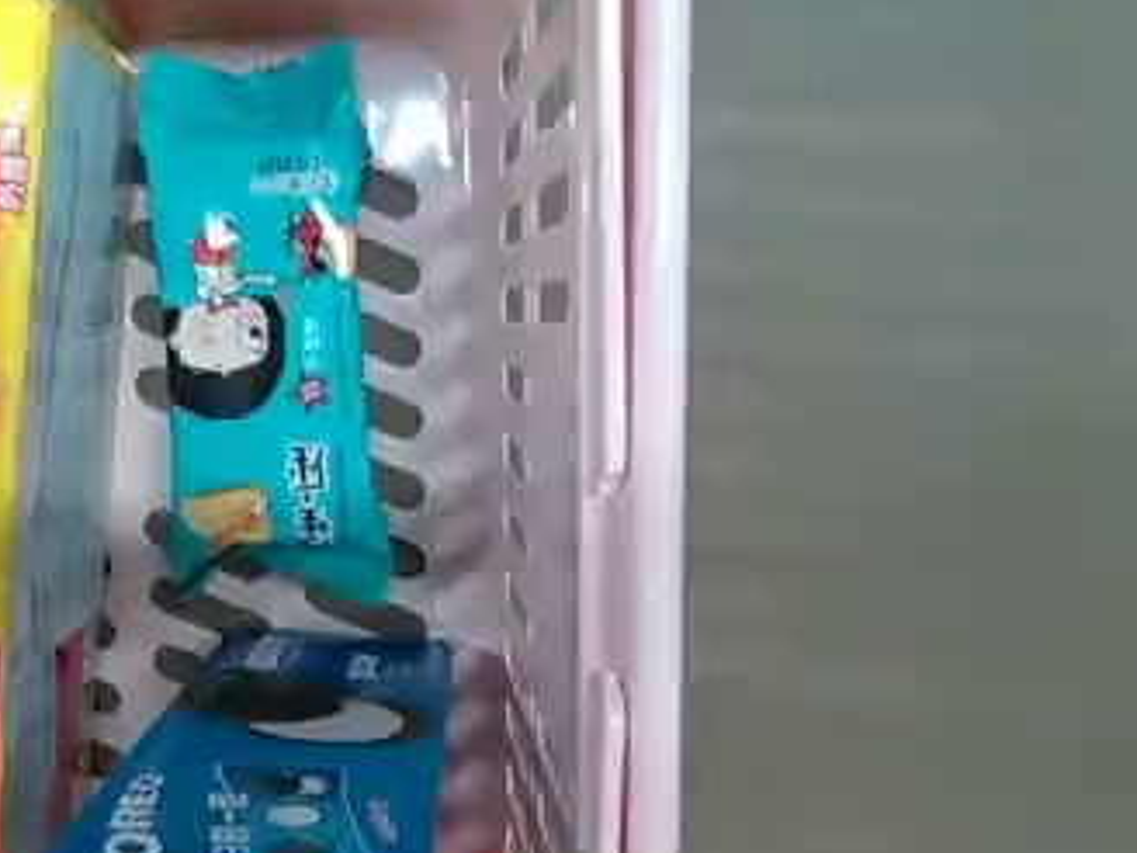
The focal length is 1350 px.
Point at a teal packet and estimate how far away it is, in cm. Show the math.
Pixel: (251, 154)
Opposite edges: (248, 73), (281, 571)
Size in pixels = √((281 - 248)² + (571 - 73)²) = 499 px
True size ≈ 11.4 cm
Distance from the camera = focal length · true size / size in pixels = 1350 · 11.4 / 499 = 30.8 cm
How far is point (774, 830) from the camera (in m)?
0.363
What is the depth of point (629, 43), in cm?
18.2
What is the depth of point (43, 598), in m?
0.289
